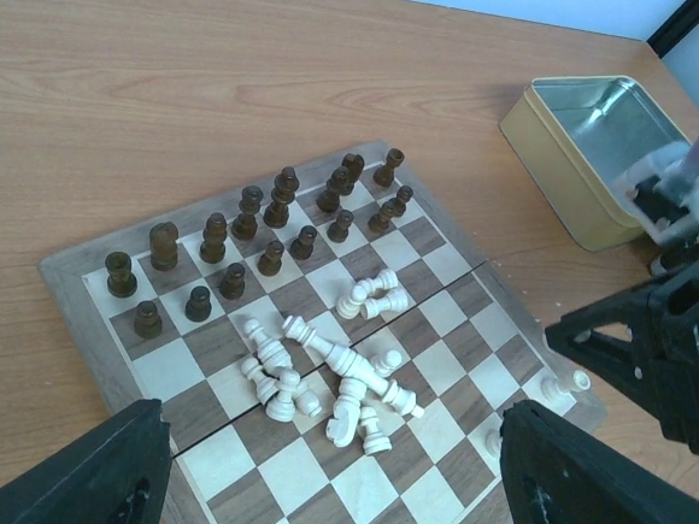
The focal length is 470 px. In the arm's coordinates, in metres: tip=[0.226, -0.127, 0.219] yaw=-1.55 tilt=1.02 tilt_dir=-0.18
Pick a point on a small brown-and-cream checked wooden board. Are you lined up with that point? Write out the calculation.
Small brown-and-cream checked wooden board: pixel (254, 480)
Spot straight below the gripper: (229, 504)
Gap right in the image ≈ 0.012 m
Gap up in the image ≈ 0.013 m
Image right, in the arm's axes = (cos(yaw), sin(yaw)) = (cos(-1.55), sin(-1.55)) = (0.021, -1.000)
Image up, in the arm's axes = (-sin(yaw), cos(yaw)) = (1.000, 0.021)
Move = gap right × image right + gap up × image up = 0.012 × (0.021, -1.000) + 0.013 × (1.000, 0.021) = (0.013, -0.012) m
Goal = tip + move = (0.226, -0.127) + (0.013, -0.012) = (0.239, -0.139) m
Distance to move = √(0.013² + (-0.012)²) = 0.018 m
Lined up (within 0.02 m)? 0.018 < 0.02, so yes
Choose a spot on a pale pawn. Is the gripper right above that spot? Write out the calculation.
Pale pawn: pixel (394, 300)
Spot straight below the gripper: (229, 504)
Gap right in the image ≈ 0.096 m
Gap up in the image ≈ 0.126 m
Image right, in the arm's axes = (cos(yaw), sin(yaw)) = (cos(-1.55), sin(-1.55)) = (0.021, -1.000)
Image up, in the arm's axes = (-sin(yaw), cos(yaw)) = (1.000, 0.021)
Move = gap right × image right + gap up × image up = 0.096 × (0.021, -1.000) + 0.126 × (1.000, 0.021) = (0.128, -0.093) m
Goal = tip + move = (0.226, -0.127) + (0.128, -0.093) = (0.354, -0.220) m
Distance to move = √(0.128² + (-0.093)²) = 0.158 m
Lined up (within 0.02 m)? 0.158 ≥ 0.02, so no
